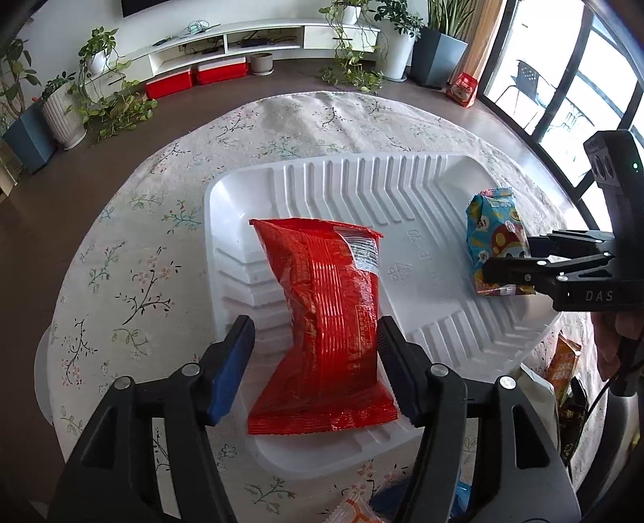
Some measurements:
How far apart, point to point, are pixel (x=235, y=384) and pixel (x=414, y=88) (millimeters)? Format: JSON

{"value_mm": 2135}

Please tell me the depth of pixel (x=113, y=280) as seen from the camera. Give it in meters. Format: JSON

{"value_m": 0.151}

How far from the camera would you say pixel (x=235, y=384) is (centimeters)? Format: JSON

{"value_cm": 8.2}

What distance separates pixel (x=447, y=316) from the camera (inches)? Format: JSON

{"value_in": 6.2}

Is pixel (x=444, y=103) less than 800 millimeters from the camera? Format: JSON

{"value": false}

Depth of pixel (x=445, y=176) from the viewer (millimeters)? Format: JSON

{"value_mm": 221}

